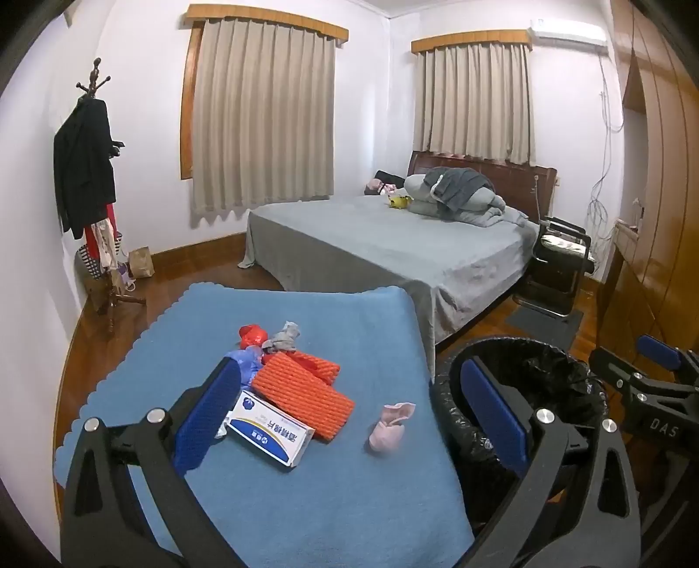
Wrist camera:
**Question:** Between the surface at <516, 131> and the grey-sheeted bed at pixel <393, 244>, which is nearer the lens?
**Answer:** The grey-sheeted bed at pixel <393, 244>.

**Question:** Distance from camera: which is greater, the white box at pixel <271, 429> or the surface at <576, 305>?
**Answer:** The surface at <576, 305>.

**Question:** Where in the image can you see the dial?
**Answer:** No dial in this image.

